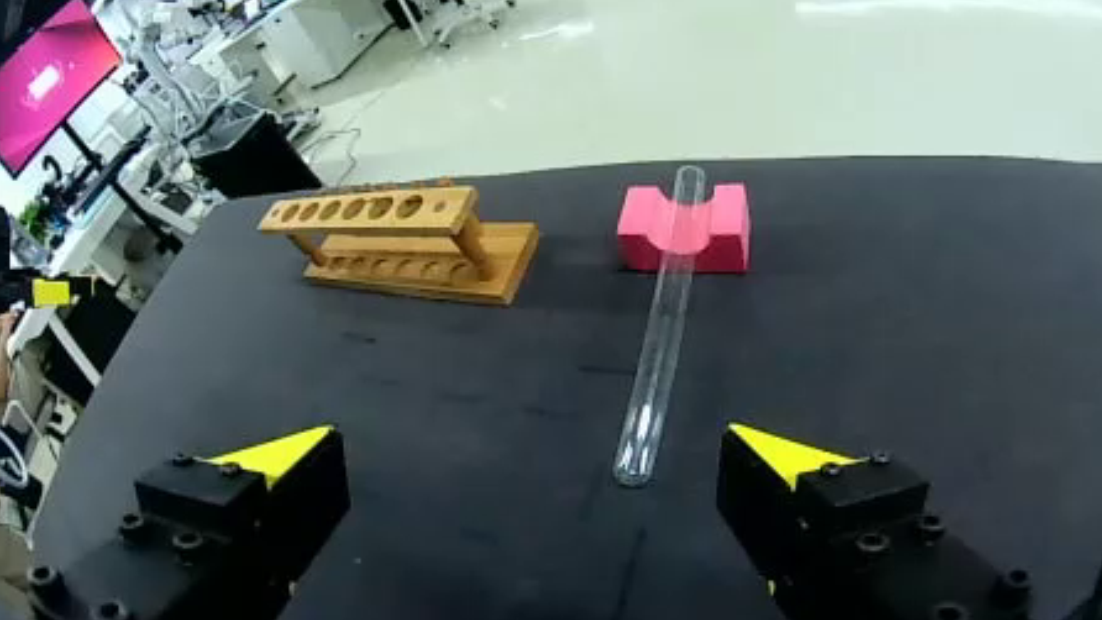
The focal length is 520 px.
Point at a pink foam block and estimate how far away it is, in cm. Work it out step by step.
Pixel: (712, 233)
Edge pixels: (618, 228), (749, 228)
Size in the image = 749 − 618 = 131 px
Actual size ≈ 8.0 cm
Depth = focal length × actual size / size in the image = 520 × 8.0 / 131 = 31.8 cm
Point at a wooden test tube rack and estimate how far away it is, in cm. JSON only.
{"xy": [406, 250], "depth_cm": 42.8}
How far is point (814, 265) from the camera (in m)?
0.295
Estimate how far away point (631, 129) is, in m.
1.849
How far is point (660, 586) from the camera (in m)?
0.210
